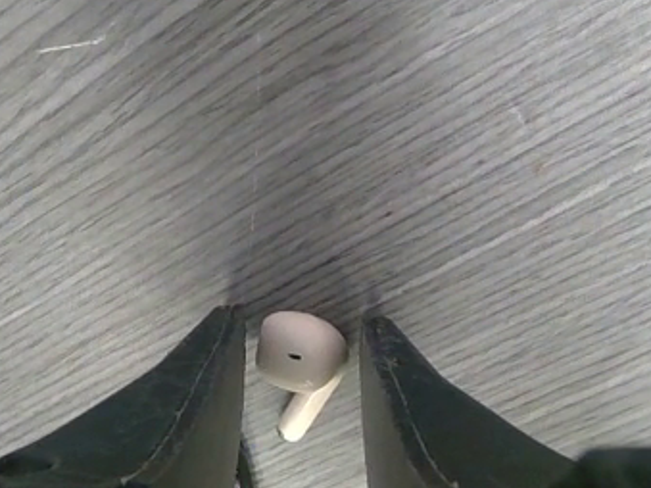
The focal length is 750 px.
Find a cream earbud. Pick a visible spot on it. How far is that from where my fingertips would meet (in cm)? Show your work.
Where the fingertips would meet: at (297, 337), depth ≈ 14.9 cm
Cream earbud: at (302, 348), depth ≈ 14.6 cm
Forward = object depth - fingertip depth = 14.6 - 14.9 = -0.3 cm
Right of the fingertips ≈ 0.1 cm
Down from the fingertips ≈ 0.2 cm
Distance = √(forward² + right² + down²) = √((-0.3)² + 0.1² + 0.2²) = 0.4 cm
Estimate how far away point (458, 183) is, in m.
0.135
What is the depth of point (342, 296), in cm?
14.7
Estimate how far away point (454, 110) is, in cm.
12.9
